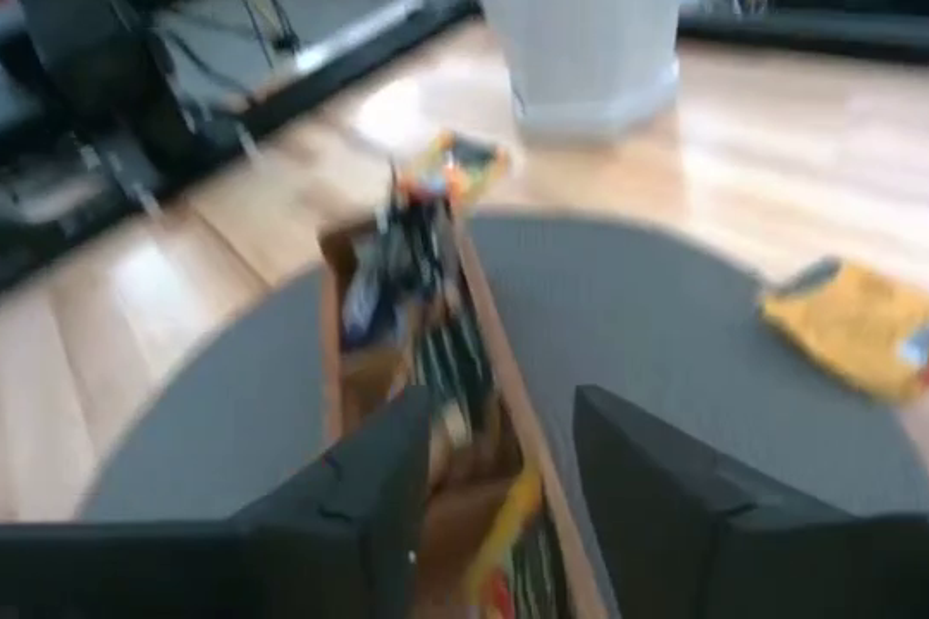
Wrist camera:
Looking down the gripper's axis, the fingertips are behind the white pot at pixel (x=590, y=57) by 30 cm.
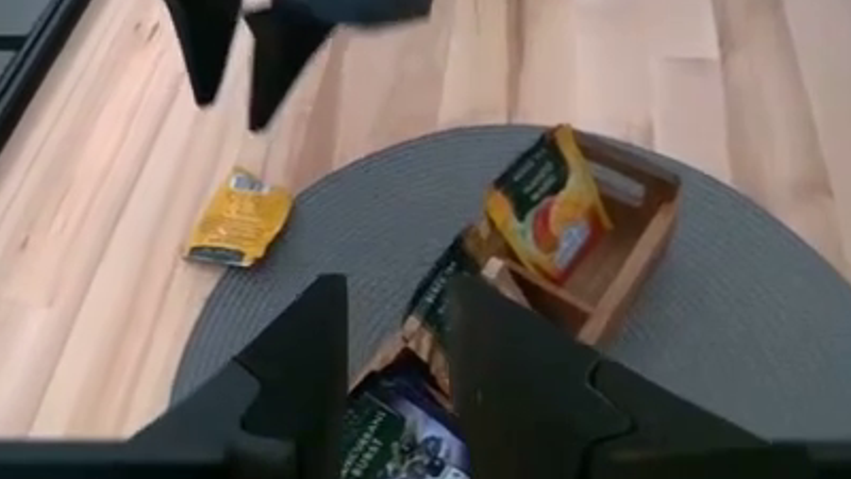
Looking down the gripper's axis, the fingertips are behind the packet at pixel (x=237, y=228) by 31 cm.
